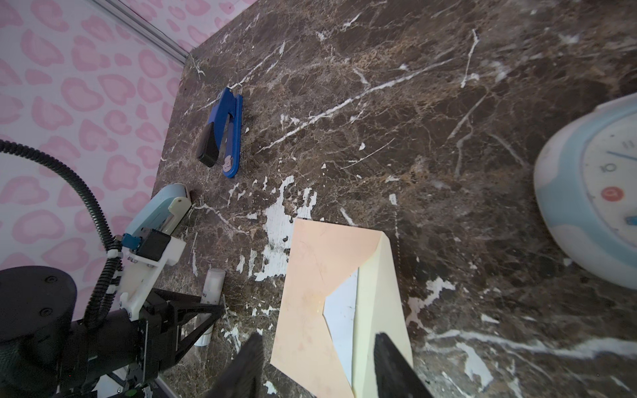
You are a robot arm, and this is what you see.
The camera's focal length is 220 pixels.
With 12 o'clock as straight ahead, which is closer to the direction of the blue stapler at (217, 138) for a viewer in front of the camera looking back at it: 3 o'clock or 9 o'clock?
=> 3 o'clock
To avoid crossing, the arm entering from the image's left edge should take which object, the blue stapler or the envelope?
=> the blue stapler
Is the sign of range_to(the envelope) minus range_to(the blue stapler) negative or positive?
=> negative
